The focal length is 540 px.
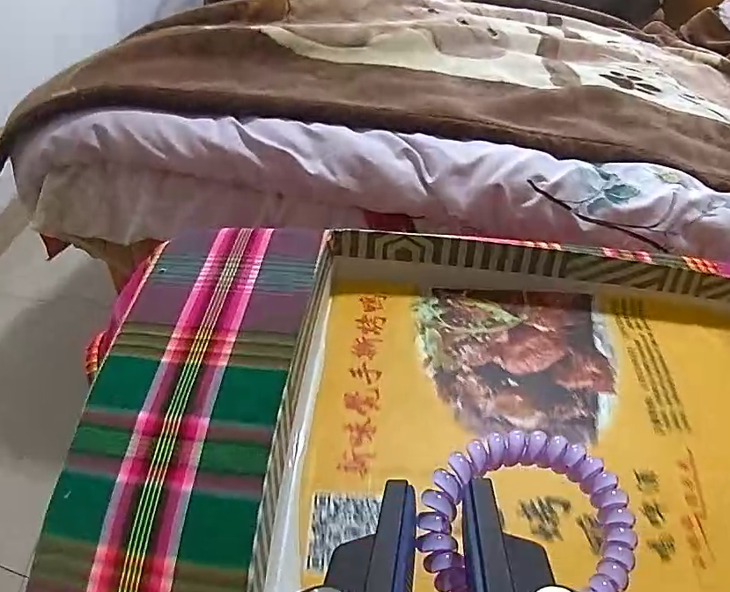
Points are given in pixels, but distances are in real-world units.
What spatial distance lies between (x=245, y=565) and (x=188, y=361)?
12.5 cm

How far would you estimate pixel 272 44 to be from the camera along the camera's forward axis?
788 mm

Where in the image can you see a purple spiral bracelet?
[533,514]

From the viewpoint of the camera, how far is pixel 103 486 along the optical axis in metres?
0.226

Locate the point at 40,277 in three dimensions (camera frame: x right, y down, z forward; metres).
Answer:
(-0.810, -0.066, 1.171)

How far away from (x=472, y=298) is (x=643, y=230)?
0.369m

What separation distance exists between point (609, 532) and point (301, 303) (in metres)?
0.245

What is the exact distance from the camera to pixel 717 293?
319 mm

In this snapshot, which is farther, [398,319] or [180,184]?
[180,184]

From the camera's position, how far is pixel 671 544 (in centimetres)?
19.9

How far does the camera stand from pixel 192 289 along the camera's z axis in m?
0.337

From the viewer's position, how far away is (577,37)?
1.356 metres

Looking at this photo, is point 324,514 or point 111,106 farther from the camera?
point 111,106

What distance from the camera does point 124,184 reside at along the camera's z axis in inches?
25.09

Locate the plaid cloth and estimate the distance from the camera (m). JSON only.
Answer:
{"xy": [167, 443], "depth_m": 0.247}

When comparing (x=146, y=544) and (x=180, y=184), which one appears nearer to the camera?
(x=146, y=544)

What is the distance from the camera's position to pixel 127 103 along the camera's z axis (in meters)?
0.623

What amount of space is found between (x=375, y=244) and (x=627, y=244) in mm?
397

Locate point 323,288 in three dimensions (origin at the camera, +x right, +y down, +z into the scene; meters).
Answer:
(-0.024, -0.005, 0.311)
